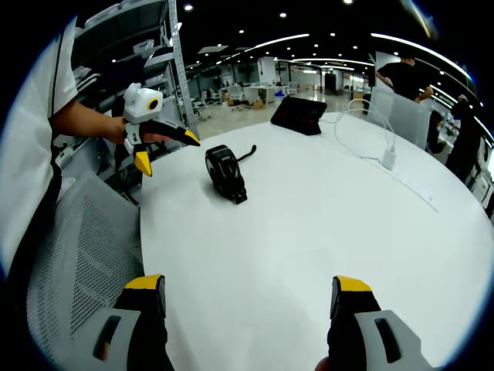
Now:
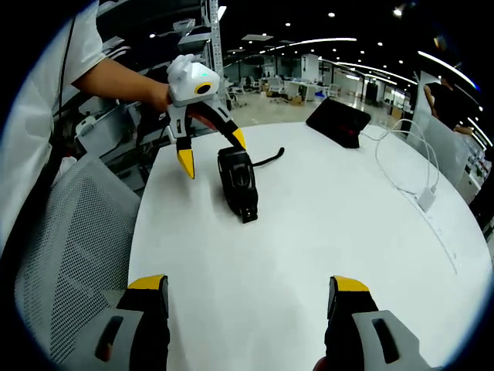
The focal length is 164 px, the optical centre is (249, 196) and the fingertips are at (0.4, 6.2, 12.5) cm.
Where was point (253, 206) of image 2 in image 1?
[242, 189]
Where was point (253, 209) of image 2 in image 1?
[242, 192]
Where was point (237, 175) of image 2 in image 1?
[225, 166]
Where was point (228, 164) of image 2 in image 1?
[216, 158]
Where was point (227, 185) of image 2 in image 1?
[217, 178]
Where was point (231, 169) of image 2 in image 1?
[220, 161]
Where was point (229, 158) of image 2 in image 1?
[216, 154]
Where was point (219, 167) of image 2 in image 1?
[208, 164]
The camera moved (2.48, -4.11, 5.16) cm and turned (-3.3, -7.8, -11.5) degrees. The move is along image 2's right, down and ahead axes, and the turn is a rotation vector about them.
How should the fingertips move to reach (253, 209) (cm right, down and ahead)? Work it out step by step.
In image 1: (242, 192)
Lens distortion: small
Corrected for the turn = (242, 192) rotated by (3.3, 7.8, 11.5) degrees = (266, 183)
Parallax in y = 183 − 209 = -26 px
Pixels from centre = 183 − 196 = -13 px
Depth = (focal length × move down − pixels from centre × move ahead) / parallax = (164 × (-4.11) − (-13) × 5.16) / (-26) = (-674.04 − (-67.08)) / (-26) = -606.96 / (-26) = 23.3 cm
Right of the camera = (x − centre x) × depth / focal length = (253 − 249) × 23.3 / 164 = 0.6 cm
Down from the camera = (y − centre y) × depth / focal length = (209 − 196) × 23.3 / 164 = 1.8 cm
From the fingertips = (right, down, depth) − fingertips = (0.6, 1.8, 23.3) − (0.4, 6.2, 12.5) = (0.2, -4.4, 10.8) cm
Between the fingers? no
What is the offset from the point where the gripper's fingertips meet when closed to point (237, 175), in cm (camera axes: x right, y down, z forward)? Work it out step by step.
In image 1: (225, 166)
Lens distortion: small
Corrected for the turn = (225, 166) rotated by (3.3, 7.8, 11.5) degrees = (255, 154)
Parallax in y = 154 − 175 = -21 px
Pixels from centre = 154 − 196 = -42 px
Depth = (focal length × move down − pixels from centre × move ahead) / parallax = (164 × (-4.11) − (-42) × 5.16) / (-21) = (-674.04 − (-216.72)) / (-21) = -457.32 / (-21) = 21.8 cm
Right of the camera = (x − centre x) × depth / focal length = (237 − 249) × 21.8 / 164 = -1.6 cm
Down from the camera = (y − centre y) × depth / focal length = (175 − 196) × 21.8 / 164 = -2.8 cm
From the fingertips = (right, down, depth) − fingertips = (-1.6, -2.8, 21.8) − (0.4, 6.2, 12.5) = (-2.0, -9.0, 9.3) cm
Between the fingers? no
